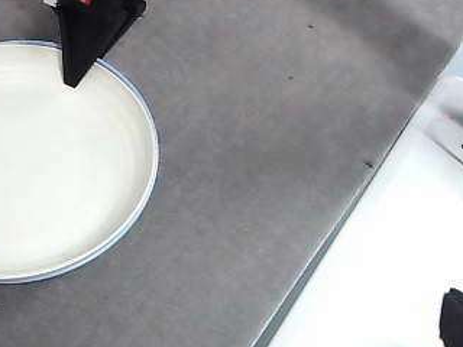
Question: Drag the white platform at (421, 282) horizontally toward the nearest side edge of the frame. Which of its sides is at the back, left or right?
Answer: Left

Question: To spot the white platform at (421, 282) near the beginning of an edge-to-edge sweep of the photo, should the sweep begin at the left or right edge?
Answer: Right

